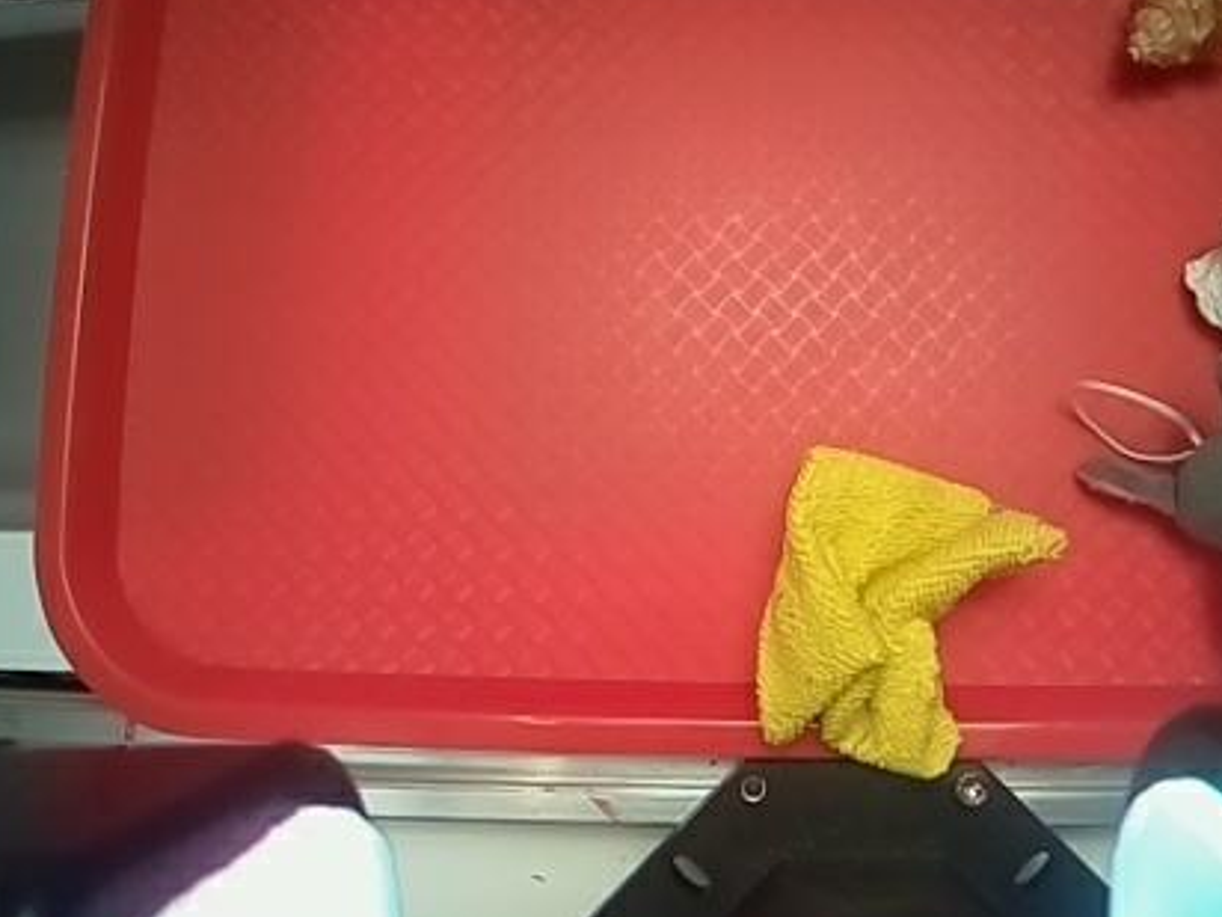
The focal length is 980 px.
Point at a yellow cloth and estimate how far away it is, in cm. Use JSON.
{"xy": [891, 541], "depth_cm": 25.7}
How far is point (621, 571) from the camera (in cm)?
28.1
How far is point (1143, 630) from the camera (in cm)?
27.4
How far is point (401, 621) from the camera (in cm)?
28.0
